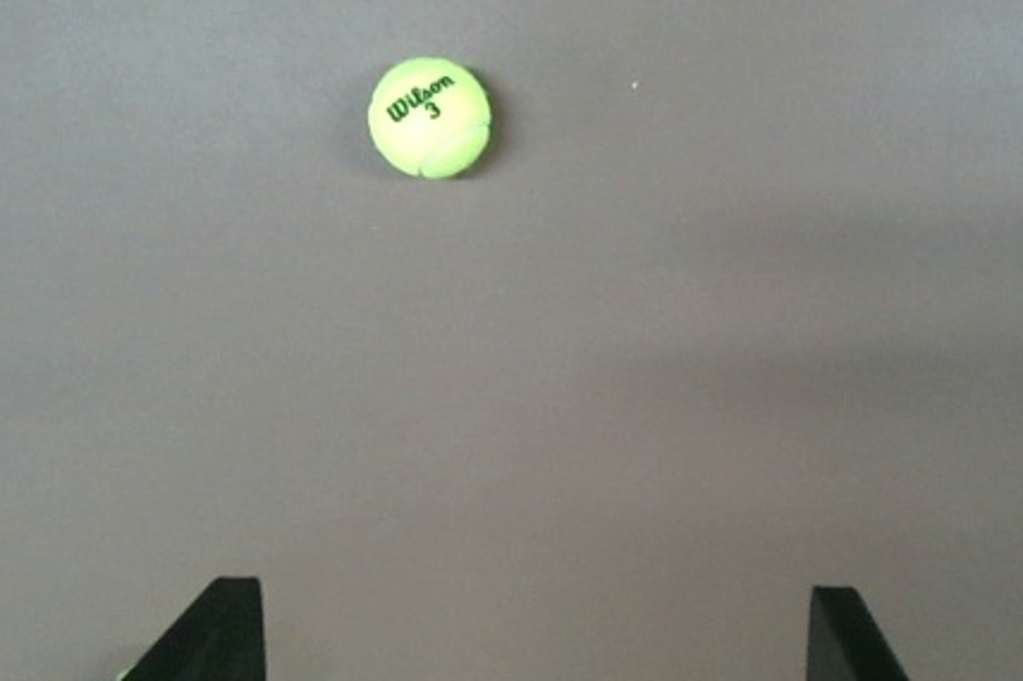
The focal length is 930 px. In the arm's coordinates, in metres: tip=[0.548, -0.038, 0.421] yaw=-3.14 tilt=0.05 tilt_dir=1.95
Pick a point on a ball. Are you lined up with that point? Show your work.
Ball: at (431, 115)
Where the gripper would land: (567, 294)
Error right in the image ≈ -0.073 m
Error up in the image ≈ 0.110 m
Image right, in the arm's axes = (cos(yaw), sin(yaw)) = (cos(-3.14), sin(-3.14)) = (-1.000, -0.002)
Image up, in the arm's axes = (-sin(yaw), cos(yaw)) = (0.002, -1.000)
Move = error right × image right + error up × image up = -0.073 × (-1.000, -0.002) + 0.110 × (0.002, -1.000) = (0.073, -0.110) m
Target = tip + move = (0.548, -0.038) + (0.073, -0.110) = (0.621, -0.148) m
Distance to move = √(0.073² + (-0.110)²) = 0.132 m
Lined up (within 0.02 m)? 0.132 ≥ 0.02, so no
